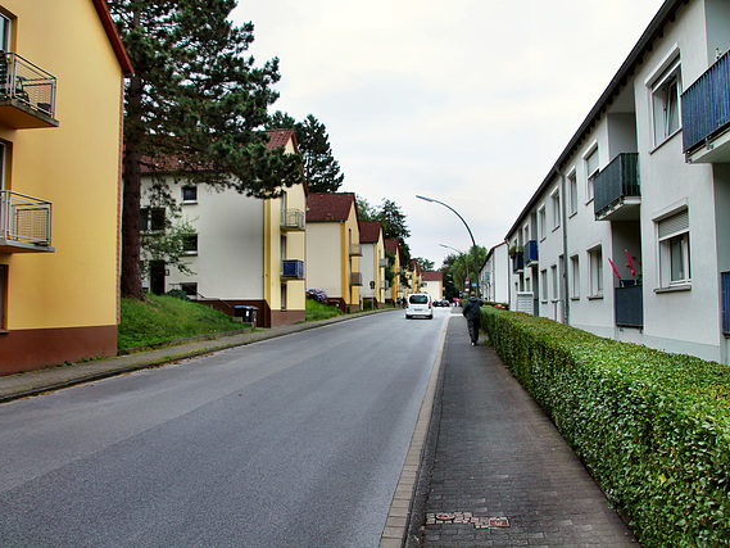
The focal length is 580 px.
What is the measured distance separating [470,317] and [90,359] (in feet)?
37.5

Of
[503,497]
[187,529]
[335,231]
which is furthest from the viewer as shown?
[335,231]

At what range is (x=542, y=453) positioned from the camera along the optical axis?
6.02 meters

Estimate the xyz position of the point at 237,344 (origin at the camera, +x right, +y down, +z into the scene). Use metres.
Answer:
(-4.21, 2.34, 19.13)

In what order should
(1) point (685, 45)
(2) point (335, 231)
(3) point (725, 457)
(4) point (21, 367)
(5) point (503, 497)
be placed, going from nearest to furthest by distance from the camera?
(3) point (725, 457) → (5) point (503, 497) → (1) point (685, 45) → (4) point (21, 367) → (2) point (335, 231)

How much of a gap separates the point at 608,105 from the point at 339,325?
1993 cm

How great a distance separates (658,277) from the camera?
1153 cm

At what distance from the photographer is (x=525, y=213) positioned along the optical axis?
3071 centimetres

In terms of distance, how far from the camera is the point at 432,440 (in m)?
6.68

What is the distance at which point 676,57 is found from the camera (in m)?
10.3

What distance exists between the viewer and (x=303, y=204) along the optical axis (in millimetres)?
36138

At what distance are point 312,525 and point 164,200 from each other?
20552 mm

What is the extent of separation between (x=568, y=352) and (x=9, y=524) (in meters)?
5.16

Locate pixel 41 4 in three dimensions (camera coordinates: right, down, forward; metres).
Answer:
(-7.31, -6.09, 12.95)

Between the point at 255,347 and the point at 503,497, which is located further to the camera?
the point at 255,347

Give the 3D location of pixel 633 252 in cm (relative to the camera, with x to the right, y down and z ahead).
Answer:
(682, -56, 1493)

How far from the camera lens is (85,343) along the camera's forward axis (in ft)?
46.0

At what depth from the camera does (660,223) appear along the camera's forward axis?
457 inches

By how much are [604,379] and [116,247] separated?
14.0 meters

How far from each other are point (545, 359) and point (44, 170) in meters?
11.5

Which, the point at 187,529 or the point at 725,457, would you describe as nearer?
the point at 725,457

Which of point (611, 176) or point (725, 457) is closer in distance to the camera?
point (725, 457)

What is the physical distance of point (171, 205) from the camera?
22.9 m
